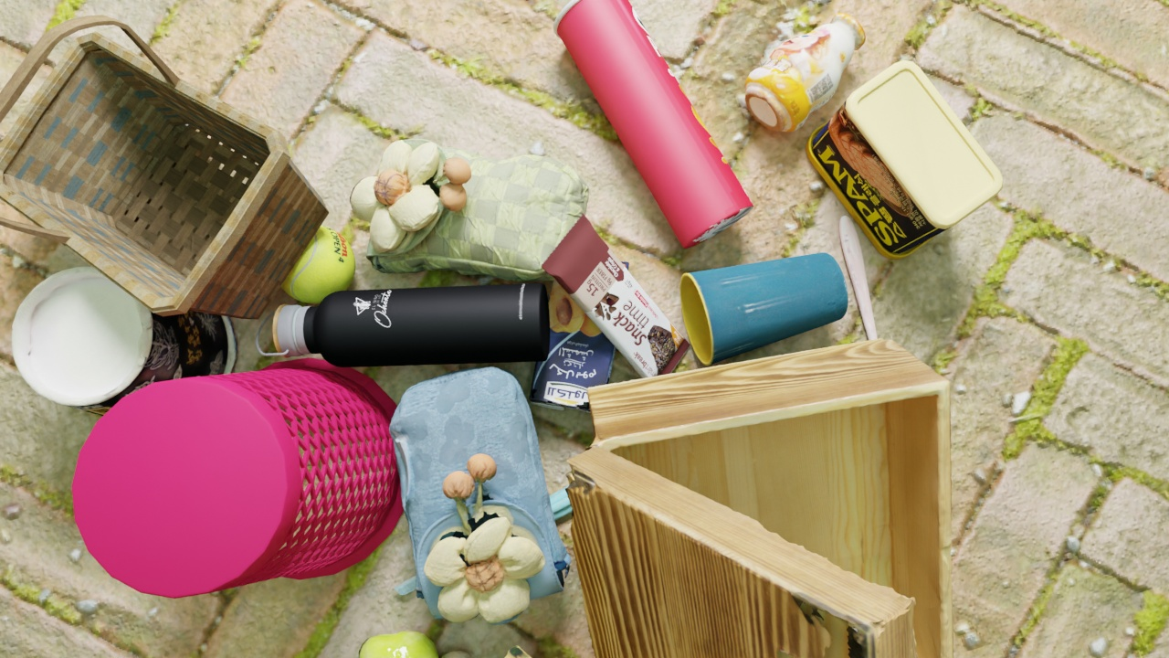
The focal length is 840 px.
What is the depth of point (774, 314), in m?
0.652
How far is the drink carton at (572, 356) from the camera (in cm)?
70.2
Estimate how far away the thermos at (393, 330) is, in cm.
66.0
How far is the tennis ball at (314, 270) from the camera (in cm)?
69.4
